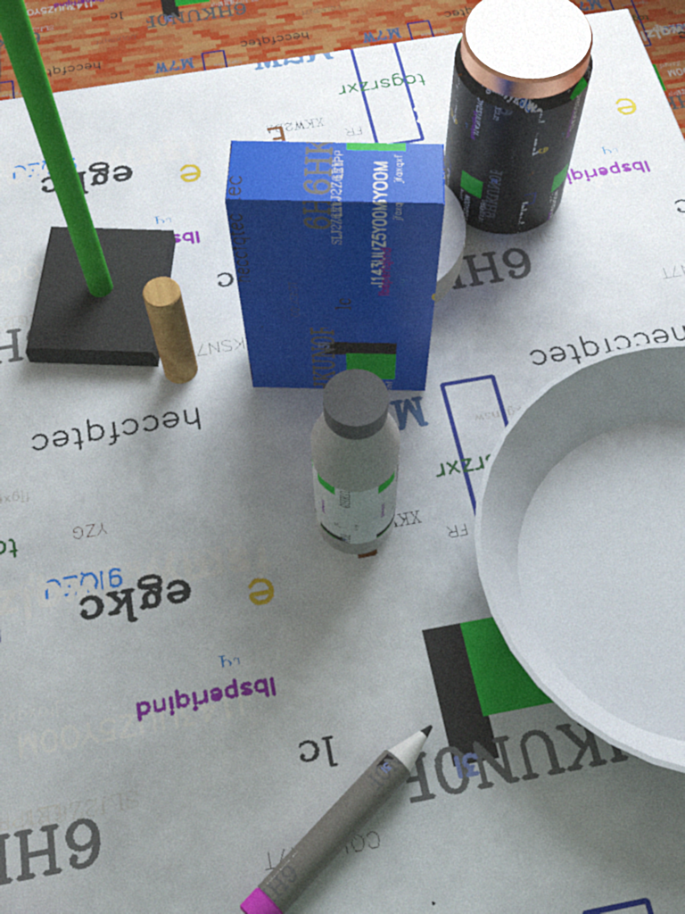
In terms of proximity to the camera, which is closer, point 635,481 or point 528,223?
point 635,481

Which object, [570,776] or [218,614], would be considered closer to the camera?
[570,776]

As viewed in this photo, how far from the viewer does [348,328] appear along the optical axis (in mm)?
623

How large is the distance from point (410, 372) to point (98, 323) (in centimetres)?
18.8

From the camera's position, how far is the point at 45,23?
1823mm

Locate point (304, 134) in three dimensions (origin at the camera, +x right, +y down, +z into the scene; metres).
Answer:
(-0.025, -0.216, 0.773)

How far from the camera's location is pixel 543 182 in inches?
27.11

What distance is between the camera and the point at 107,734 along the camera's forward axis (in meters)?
0.59

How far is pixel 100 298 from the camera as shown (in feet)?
2.28

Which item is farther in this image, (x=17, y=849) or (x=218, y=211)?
(x=218, y=211)

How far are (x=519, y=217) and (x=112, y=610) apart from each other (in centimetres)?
33.9

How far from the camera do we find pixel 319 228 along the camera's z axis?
0.55 metres

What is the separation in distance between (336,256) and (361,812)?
10.60 inches

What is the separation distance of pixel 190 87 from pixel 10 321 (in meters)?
0.22

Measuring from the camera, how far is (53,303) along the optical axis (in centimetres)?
69.4

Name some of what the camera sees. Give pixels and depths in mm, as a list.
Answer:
- marker [335, 828]: 549 mm
- box [336, 258]: 569 mm

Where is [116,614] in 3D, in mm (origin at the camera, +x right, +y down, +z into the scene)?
(-121, 84, 618)

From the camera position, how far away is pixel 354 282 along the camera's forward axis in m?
0.59
